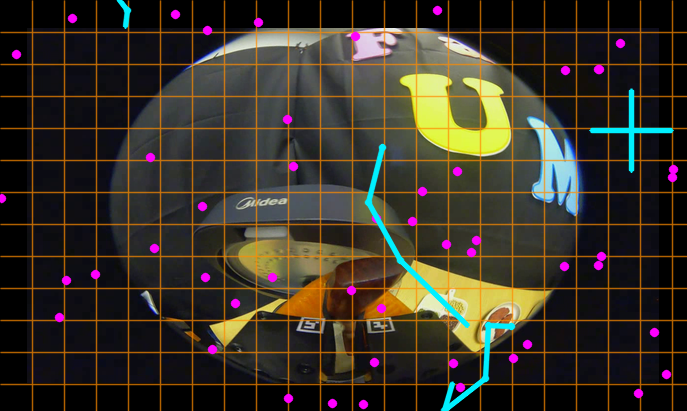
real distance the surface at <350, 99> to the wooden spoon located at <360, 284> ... 61 cm
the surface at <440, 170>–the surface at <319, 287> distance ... 48 cm
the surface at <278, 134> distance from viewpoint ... 52 cm
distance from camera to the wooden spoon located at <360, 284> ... 6 cm
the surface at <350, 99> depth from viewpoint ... 43 cm
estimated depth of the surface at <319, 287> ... 11 cm
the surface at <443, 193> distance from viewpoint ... 42 cm
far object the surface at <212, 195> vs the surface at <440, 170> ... the surface at <212, 195>
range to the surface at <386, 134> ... 45 cm
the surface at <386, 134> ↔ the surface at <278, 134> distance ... 41 cm
